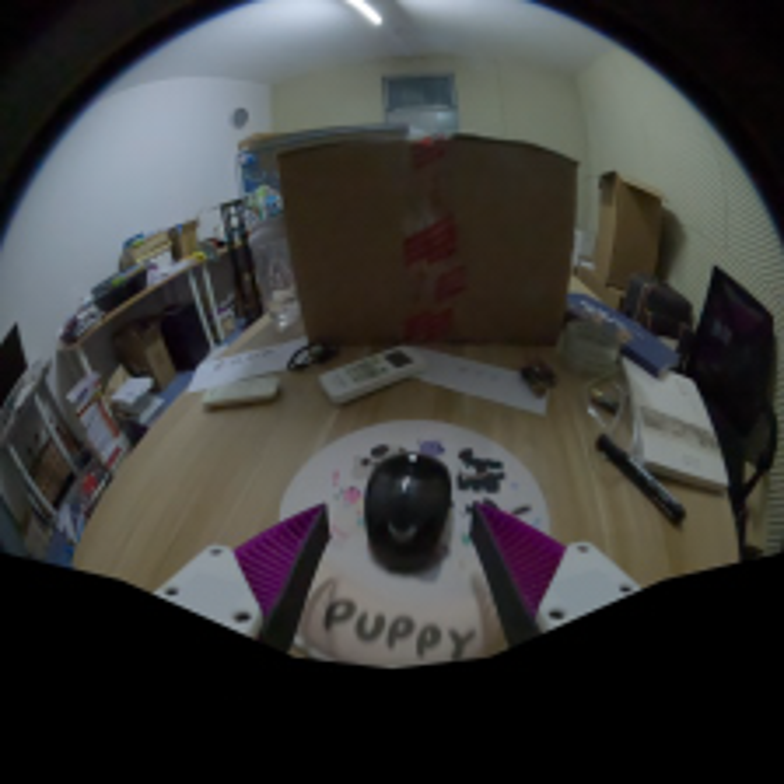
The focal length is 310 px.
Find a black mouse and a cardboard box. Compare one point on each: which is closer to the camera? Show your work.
Black mouse: pixel (411, 495), depth ≈ 21.1 cm
Cardboard box: pixel (460, 239), depth ≈ 36.9 cm
Compare the depths: 21.1 < 36.9
Closer: black mouse
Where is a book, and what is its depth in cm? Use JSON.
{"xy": [638, 344], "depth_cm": 40.1}
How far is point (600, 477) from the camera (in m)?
0.25
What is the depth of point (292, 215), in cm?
35.7
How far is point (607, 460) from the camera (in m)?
0.26
